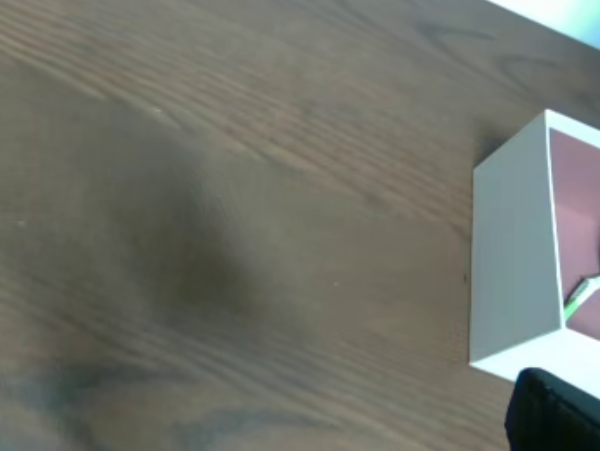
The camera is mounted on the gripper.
### How much more distant than the spot at (30, 331) is the spot at (230, 107)?
A) 136 millimeters
B) 264 millimeters
C) 70 millimeters
D) 36 millimeters
A) 136 millimeters

### From the spot at (293, 86), how far is the spot at (7, 56)?
A) 100 millimeters
B) 238 millimeters
C) 367 millimeters
D) 154 millimeters
B) 238 millimeters

### Ranking the spot at (42, 317) and the spot at (293, 86) by distance from the camera, which comes out farther?
A) the spot at (293, 86)
B) the spot at (42, 317)
A) the spot at (293, 86)

### Is the spot at (7, 56) more distant from the camera than 700 millimeters?
A) Yes
B) No
B) No

### I'd like the distance from the camera to the spot at (540, 202).
A) 951 millimeters
B) 444 millimeters
C) 650 millimeters
B) 444 millimeters

### what's the real distance the spot at (42, 317) to the spot at (540, 202)
A) 360 millimeters
B) 1510 millimeters
C) 176 millimeters
D) 738 millimeters
A) 360 millimeters

### Tell me how far into the scene the spot at (517, 115) sits, measured from the camera.
A) 600 millimeters
B) 397 millimeters
A) 600 millimeters

